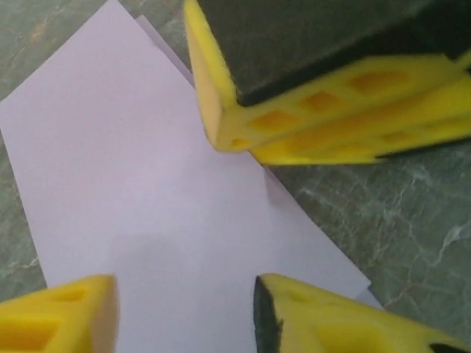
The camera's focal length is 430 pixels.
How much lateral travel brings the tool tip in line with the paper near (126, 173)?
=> That's 0.9 in left.
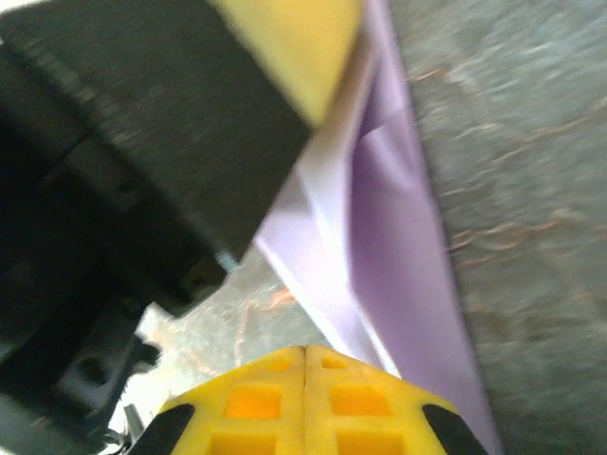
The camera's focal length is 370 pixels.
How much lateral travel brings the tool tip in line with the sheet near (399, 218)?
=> That's 0.8 in right.
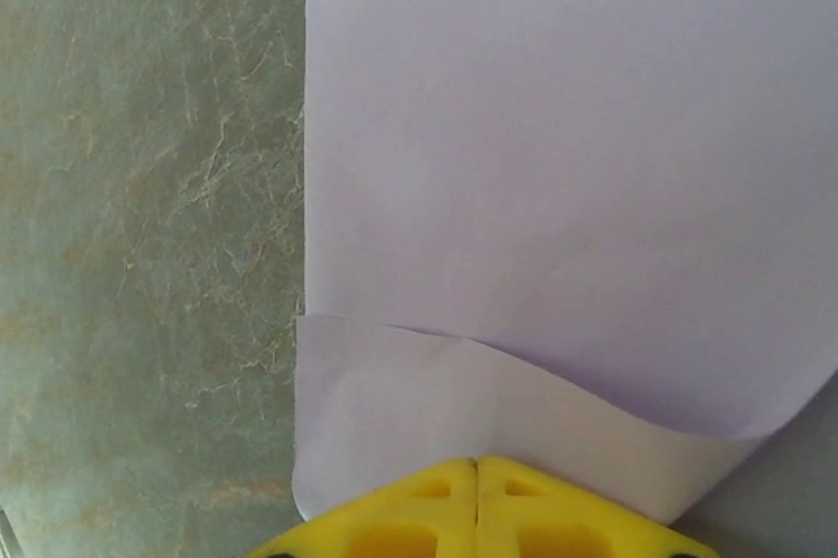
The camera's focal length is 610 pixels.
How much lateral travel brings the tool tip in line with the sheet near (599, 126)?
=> That's 0.6 in right.
